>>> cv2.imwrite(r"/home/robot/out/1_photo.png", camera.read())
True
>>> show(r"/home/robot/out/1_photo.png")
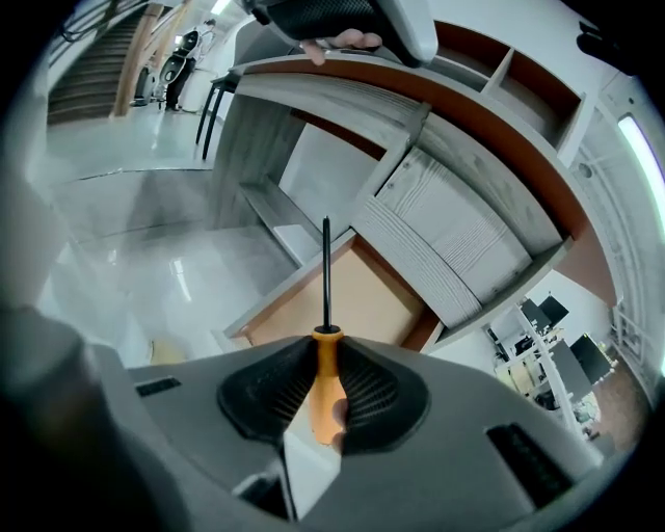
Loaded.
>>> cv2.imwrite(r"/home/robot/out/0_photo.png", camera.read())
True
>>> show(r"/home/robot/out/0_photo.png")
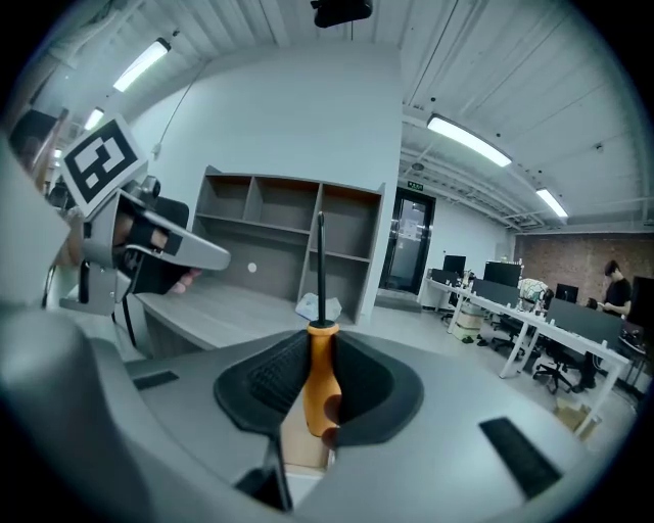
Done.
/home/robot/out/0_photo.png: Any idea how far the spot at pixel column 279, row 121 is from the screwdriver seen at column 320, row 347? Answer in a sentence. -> I get 105.5 cm.
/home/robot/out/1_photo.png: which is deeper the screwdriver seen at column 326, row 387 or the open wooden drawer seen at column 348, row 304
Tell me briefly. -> The open wooden drawer.
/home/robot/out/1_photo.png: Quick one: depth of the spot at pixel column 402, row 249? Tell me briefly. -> Approximately 19.0 cm.
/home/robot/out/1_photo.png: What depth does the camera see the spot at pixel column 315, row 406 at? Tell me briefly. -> Estimated at 9.8 cm.
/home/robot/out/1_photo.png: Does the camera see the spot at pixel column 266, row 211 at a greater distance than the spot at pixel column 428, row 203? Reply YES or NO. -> YES
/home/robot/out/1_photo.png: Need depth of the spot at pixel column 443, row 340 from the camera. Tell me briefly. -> Somewhere near 16.5 cm.
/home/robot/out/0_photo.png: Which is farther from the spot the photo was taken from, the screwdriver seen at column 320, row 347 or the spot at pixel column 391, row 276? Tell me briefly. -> Farther: the spot at pixel column 391, row 276
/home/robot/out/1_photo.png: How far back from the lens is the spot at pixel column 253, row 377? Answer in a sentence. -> I'd estimate 4.9 cm.
